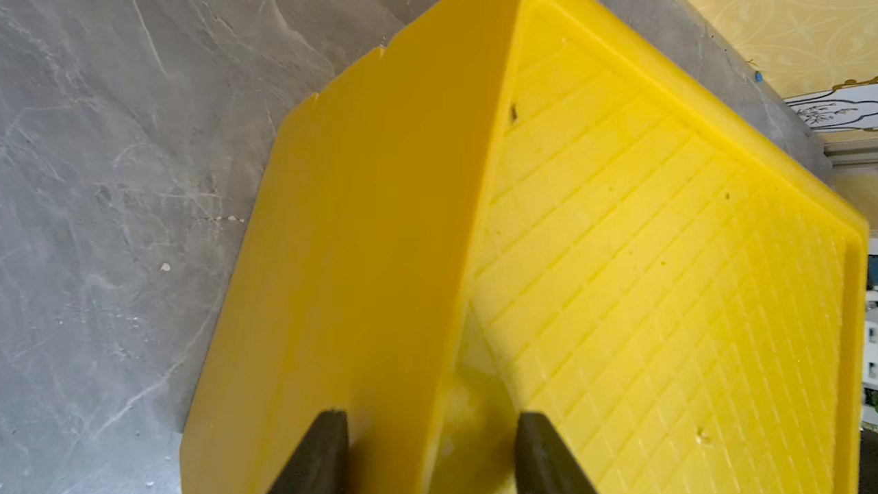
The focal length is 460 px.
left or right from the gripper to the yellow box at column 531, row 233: right
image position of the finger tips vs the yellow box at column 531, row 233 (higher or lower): lower
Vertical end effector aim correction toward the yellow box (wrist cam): up
